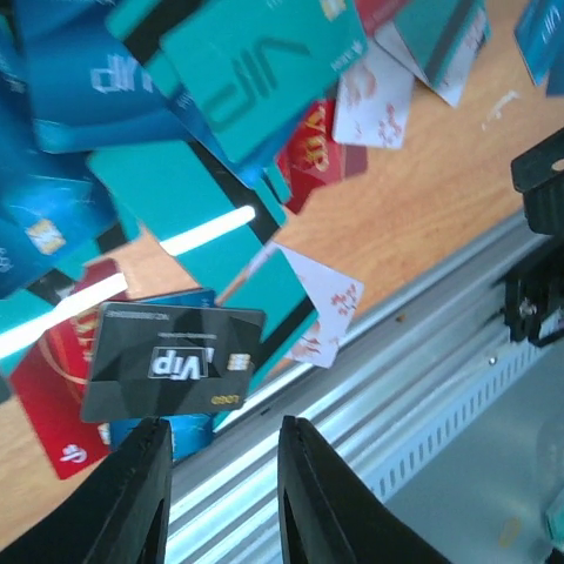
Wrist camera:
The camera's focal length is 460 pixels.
What's the distance from my viewpoint to the black card at (x=167, y=358), in cm? A rough figure will do. Just the number.
21
How far forward must the end effector still travel before its fingertips draw even with the blue card at (x=543, y=28), in cm? A rough figure will do. Just the number.
27
What's the fingertip-to-target distance if the target is the white card at (x=375, y=88), in cm? A rough figure will do. Just the number.
20
How far away from the fingertips is the teal card at (x=253, y=61), in cm? A rough figure will do. Just the number.
15
Is the blue card at (x=543, y=28) left or right of the gripper, and by how much, in cm? A rough figure will do. Just the number. Count right as positive.
21
What left-right shift would put the TCP in line with the black card at (x=167, y=358), in cm? A rough figure will do. Just the number. Positive means right.
-3
